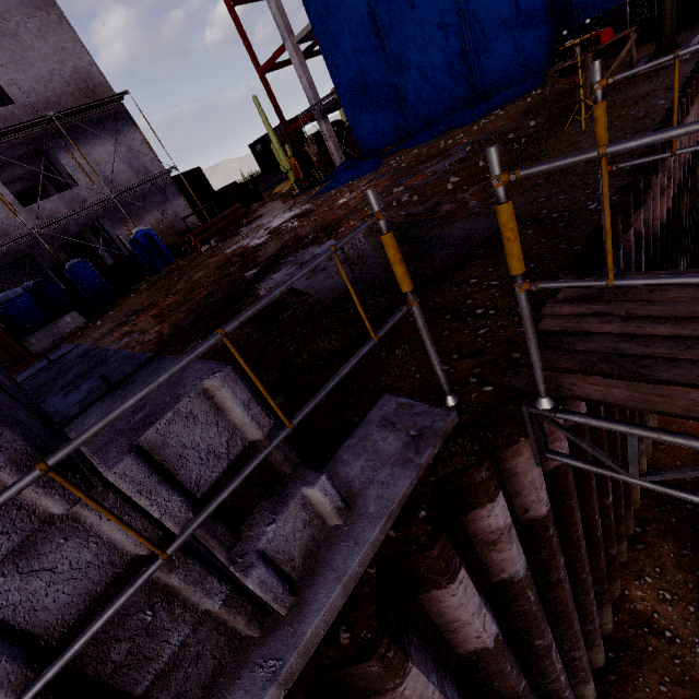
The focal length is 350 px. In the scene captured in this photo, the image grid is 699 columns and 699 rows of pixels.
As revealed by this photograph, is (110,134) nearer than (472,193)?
No

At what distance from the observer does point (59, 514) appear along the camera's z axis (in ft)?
3.88

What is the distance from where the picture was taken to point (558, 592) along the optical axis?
11.1 feet

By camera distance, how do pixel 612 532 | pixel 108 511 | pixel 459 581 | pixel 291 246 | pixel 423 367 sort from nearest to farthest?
1. pixel 108 511
2. pixel 459 581
3. pixel 423 367
4. pixel 612 532
5. pixel 291 246

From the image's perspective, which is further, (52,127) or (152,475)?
(52,127)

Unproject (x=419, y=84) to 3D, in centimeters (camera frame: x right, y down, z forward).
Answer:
(350, -1316, 1736)

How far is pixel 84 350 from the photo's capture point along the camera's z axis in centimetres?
329

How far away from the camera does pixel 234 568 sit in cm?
159

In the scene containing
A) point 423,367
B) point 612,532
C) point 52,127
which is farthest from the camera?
point 52,127

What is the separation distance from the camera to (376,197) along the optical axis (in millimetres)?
1663

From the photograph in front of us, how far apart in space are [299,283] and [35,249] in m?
20.0

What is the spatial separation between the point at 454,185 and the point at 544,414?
6.33 m

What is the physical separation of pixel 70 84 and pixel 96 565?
2640 centimetres

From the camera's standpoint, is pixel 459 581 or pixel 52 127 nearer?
pixel 459 581

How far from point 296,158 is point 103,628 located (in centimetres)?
2477

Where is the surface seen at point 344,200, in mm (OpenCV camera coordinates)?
(-175, -5322, 12477)

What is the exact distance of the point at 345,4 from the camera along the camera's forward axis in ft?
56.4

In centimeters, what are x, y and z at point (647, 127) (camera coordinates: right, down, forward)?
(438, -327, 514)

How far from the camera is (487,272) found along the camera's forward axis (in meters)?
3.65

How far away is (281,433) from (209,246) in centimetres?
1906

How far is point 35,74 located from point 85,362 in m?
24.3

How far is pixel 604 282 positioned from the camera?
141 cm

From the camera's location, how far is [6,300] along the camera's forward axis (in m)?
14.8
